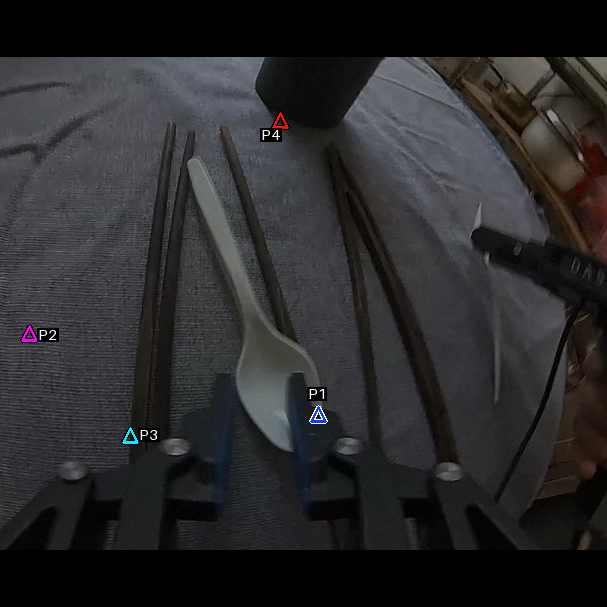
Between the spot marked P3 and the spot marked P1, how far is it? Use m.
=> ~0.069 m
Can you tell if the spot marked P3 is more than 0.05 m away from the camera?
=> yes
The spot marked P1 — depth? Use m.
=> ~0.099 m
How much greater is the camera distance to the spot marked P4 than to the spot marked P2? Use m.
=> ~0.112 m
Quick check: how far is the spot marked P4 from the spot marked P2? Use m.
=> ~0.203 m
